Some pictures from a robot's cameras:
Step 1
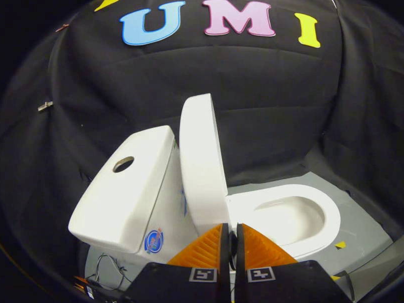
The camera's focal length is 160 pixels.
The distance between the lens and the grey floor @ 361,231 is 0.511 m.
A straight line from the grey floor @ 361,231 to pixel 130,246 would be 1.194 m long.
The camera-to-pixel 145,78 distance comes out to 0.669 m.
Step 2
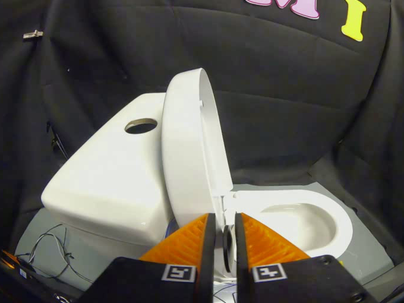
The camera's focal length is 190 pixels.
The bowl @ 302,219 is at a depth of 0.565 m.
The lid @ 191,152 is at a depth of 0.140 m.
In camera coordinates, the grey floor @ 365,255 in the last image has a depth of 0.642 m.
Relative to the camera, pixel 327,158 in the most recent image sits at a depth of 1.178 m.
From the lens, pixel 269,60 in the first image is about 0.650 m away.
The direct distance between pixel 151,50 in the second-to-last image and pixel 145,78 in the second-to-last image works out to 0.159 m.
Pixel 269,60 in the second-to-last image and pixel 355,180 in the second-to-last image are 1.149 m apart.
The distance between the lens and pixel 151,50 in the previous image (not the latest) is 0.594 m.
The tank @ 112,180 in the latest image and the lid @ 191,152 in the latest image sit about 0.075 m from each other.
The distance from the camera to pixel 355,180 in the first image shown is 0.805 m.
